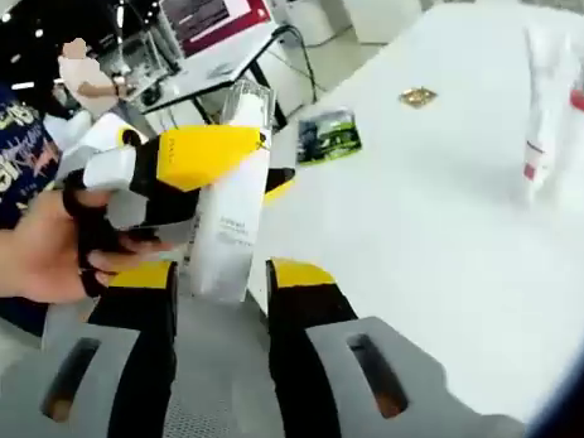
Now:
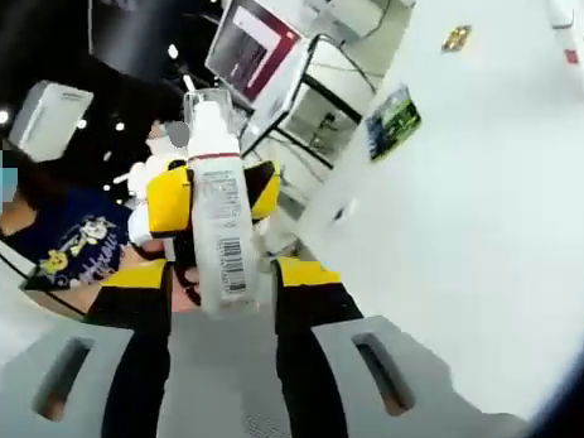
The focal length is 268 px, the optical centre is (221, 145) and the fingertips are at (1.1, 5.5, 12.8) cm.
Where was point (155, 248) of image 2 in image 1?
[101, 198]
